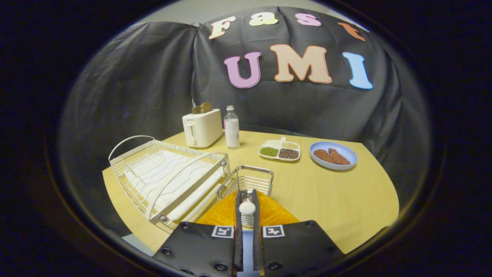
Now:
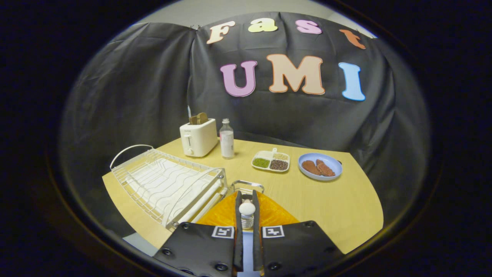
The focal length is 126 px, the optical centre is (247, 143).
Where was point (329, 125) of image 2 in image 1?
[339, 115]
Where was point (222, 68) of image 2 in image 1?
[226, 61]
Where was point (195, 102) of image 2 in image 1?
[199, 95]
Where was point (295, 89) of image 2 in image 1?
[301, 78]
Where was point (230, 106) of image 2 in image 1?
[235, 98]
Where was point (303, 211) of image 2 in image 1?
[318, 202]
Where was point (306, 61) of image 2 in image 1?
[310, 51]
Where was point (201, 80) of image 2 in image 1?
[205, 74]
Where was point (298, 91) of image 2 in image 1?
[305, 80]
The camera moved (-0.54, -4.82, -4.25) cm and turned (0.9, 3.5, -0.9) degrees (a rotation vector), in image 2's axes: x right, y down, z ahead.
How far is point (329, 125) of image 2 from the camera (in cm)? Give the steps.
Match in image 1: (339, 115)
Lens distortion: too large to triangulate
Estimated depth ≈ 66.9 cm
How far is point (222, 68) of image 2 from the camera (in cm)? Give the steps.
Match in image 1: (226, 61)
Lens distortion: too large to triangulate
Estimated depth ≈ 81.1 cm
